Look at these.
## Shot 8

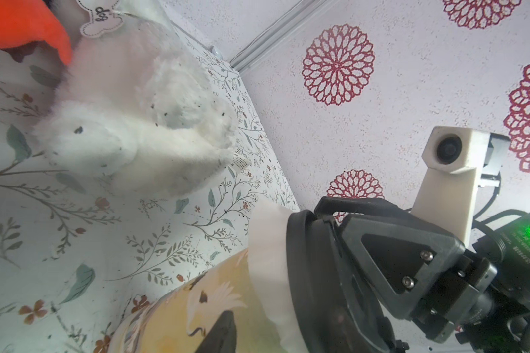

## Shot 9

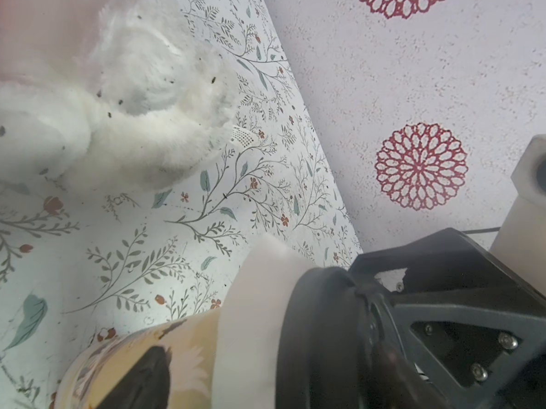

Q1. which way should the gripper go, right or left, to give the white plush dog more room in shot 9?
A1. right

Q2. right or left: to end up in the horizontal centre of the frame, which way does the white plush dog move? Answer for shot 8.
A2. right

